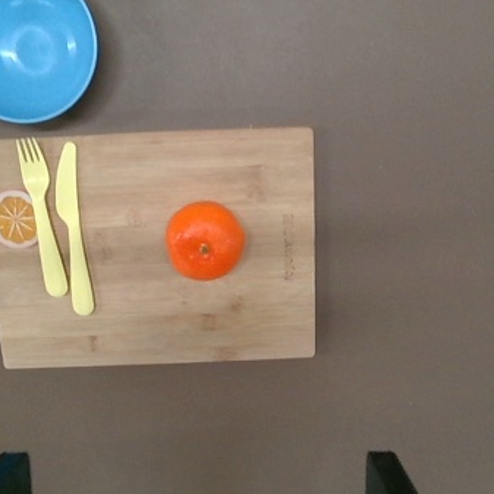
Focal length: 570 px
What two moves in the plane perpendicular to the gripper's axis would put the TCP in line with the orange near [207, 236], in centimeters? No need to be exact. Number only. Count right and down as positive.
(-2, -4)
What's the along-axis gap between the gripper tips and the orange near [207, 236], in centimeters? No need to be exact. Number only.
35
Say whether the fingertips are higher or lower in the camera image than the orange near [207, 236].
lower
